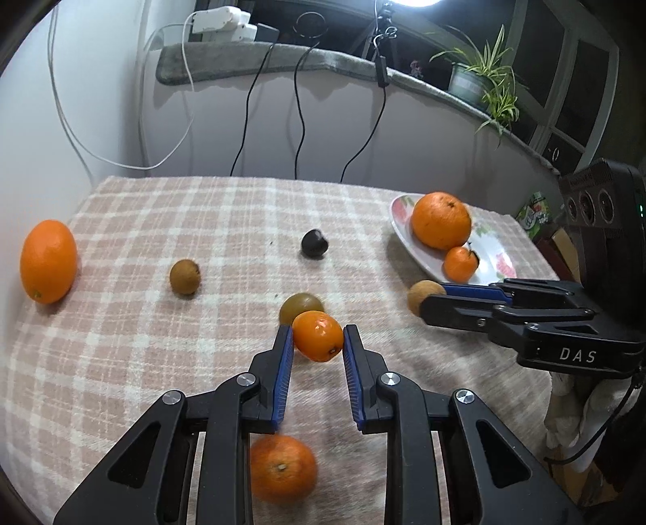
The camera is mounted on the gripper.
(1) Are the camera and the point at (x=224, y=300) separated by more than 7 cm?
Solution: Yes.
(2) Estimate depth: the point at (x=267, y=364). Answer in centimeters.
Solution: 9.0 cm.
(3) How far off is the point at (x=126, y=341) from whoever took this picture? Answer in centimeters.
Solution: 12.9 cm.
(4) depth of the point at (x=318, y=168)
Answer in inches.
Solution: 19.8 in.
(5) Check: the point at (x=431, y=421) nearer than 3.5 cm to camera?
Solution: No.
